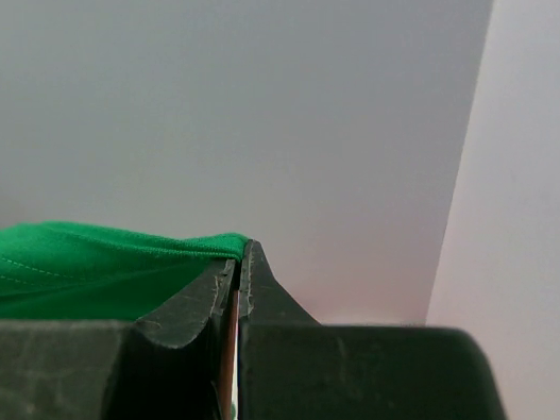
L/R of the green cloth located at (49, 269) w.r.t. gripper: Left.
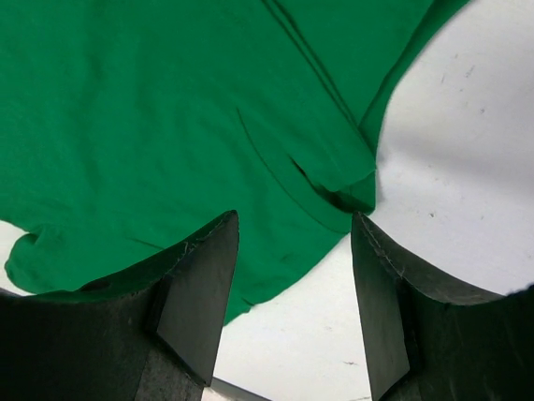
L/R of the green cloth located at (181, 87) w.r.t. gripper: Left.
